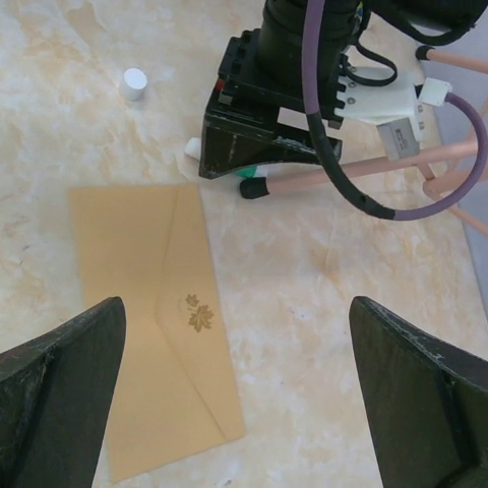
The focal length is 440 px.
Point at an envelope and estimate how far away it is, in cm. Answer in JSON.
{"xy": [139, 226], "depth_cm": 36.0}
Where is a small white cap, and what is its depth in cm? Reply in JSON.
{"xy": [133, 83], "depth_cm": 36.4}
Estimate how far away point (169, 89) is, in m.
0.403
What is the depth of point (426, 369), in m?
0.088
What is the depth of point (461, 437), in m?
0.074
